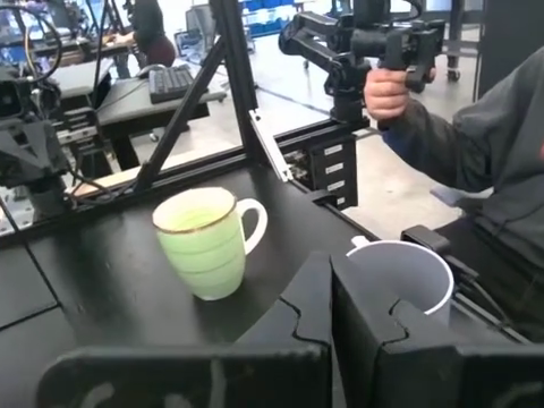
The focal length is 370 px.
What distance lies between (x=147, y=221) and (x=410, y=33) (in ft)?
1.723

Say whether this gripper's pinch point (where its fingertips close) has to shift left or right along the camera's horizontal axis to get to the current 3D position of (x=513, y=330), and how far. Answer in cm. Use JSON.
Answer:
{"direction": "right", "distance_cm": 20.1}

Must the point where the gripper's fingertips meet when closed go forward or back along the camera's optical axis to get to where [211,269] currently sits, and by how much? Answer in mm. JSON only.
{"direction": "forward", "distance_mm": 265}

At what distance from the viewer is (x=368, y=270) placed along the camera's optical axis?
0.306 m

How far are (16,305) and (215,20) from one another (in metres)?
0.503

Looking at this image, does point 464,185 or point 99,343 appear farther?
point 464,185

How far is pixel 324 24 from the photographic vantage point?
0.777 m

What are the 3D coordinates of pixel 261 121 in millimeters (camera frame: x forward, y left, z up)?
(688, 19, 153)

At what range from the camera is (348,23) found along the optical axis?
717mm

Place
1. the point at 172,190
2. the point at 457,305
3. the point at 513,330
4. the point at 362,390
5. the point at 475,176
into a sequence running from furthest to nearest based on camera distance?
the point at 475,176
the point at 172,190
the point at 457,305
the point at 513,330
the point at 362,390

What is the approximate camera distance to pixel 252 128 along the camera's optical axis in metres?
0.701

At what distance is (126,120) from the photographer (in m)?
0.996

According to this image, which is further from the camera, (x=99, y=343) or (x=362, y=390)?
(x=99, y=343)

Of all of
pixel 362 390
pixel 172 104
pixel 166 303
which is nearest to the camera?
pixel 362 390

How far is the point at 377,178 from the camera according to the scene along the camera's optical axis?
237.4 cm

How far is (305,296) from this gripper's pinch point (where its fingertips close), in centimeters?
3.5

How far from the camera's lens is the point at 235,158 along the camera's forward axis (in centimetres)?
73.0

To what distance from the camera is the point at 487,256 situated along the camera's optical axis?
0.684 m

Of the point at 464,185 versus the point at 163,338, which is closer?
the point at 163,338

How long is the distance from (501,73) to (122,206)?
2.306 meters

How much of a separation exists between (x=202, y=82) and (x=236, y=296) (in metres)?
0.403

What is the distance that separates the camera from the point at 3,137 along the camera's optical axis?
1.308 feet

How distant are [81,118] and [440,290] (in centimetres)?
45.3

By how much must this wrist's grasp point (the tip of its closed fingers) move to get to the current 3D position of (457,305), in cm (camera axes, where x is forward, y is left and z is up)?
(24.0, -16.6, -8.0)

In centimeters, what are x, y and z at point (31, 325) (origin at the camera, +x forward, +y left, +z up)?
(42.6, 27.0, -13.7)

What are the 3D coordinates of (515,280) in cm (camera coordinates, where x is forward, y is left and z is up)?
(62.8, -43.7, -13.8)

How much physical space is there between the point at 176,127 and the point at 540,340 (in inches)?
27.81
